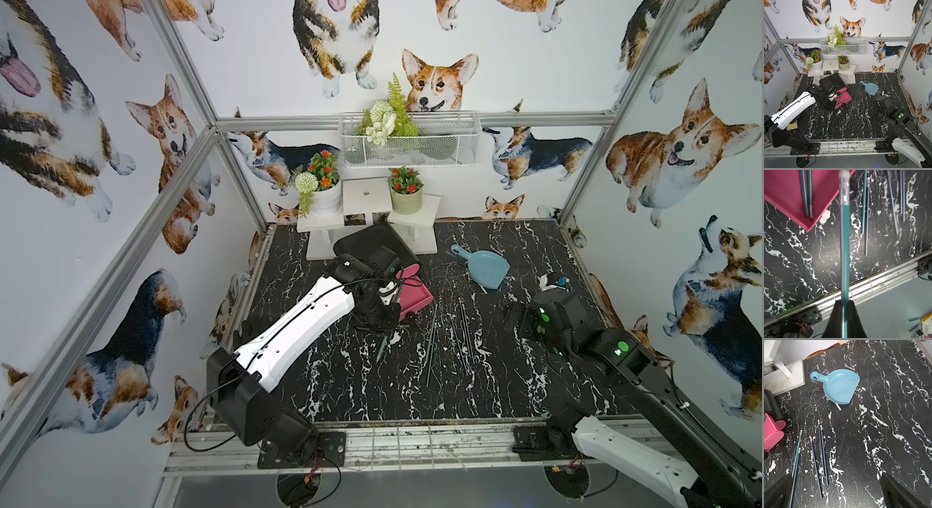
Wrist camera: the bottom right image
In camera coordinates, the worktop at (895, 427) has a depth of 31.5 centimeters.
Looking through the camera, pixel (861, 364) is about 41.2 centimeters away.
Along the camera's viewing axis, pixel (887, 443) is 30.3 centimeters out.
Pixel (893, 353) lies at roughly 40.4 centimeters from the camera.
